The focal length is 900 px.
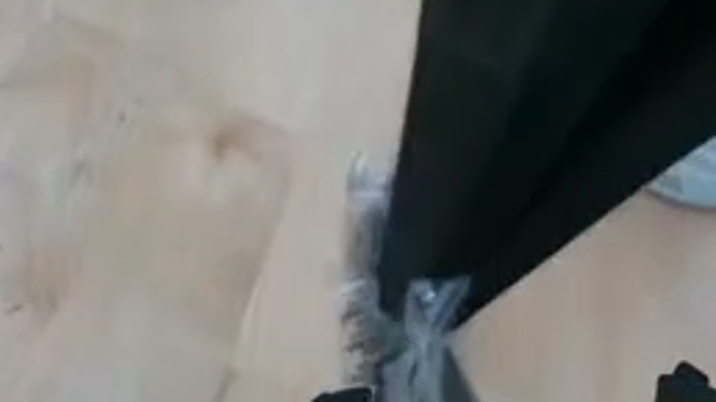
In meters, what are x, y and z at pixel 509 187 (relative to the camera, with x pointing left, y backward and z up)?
(-0.019, -0.112, 0.002)

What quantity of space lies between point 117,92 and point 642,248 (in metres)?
0.197

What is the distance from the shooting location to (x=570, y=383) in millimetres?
283

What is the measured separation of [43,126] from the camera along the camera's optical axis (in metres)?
0.279

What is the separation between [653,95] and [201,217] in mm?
187

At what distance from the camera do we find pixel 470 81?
0.112m

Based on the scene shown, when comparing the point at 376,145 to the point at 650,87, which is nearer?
the point at 650,87

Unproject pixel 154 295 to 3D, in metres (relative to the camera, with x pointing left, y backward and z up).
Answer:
(0.056, -0.254, -0.027)

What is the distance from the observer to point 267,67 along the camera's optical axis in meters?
0.330

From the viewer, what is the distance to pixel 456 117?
4.45 inches

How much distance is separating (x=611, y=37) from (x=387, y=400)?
0.055 metres

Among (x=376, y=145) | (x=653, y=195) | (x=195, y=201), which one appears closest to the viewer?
(x=195, y=201)

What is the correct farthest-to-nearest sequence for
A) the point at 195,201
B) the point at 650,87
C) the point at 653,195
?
the point at 653,195
the point at 195,201
the point at 650,87

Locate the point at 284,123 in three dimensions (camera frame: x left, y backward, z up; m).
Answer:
(0.025, -0.316, 0.026)

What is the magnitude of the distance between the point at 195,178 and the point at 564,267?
13.1cm

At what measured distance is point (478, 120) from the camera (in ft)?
0.359

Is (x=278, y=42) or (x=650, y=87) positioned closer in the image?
(x=650, y=87)

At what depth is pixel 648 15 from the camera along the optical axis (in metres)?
0.105

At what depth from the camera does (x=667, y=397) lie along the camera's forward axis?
9.9 cm

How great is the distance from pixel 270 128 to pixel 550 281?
4.33 inches

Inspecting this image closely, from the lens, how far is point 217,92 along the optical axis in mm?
313

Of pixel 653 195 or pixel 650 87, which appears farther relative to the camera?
pixel 653 195

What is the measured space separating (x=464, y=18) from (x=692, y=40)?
0.028m
